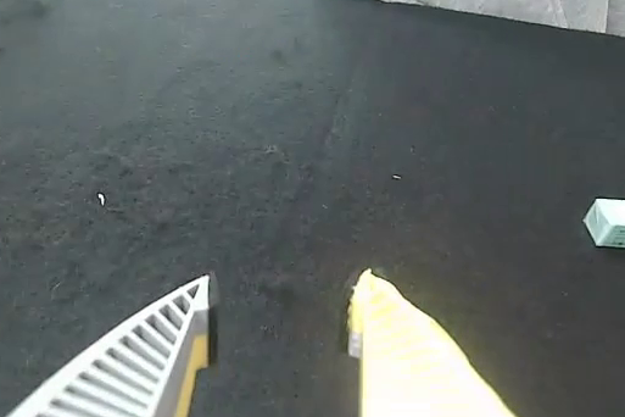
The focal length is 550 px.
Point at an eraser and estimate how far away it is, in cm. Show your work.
Position in the image: (614, 222)
Edge pixels: (613, 199), (613, 248)
Apparent size = 248 - 199 = 49 px
Physical size ~ 2.1 cm
Distance = focal length * physical size / apparent size = 550 * 2.1 / 49 = 23.6 cm
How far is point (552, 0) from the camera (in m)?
0.383
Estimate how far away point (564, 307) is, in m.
0.224
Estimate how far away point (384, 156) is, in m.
0.281
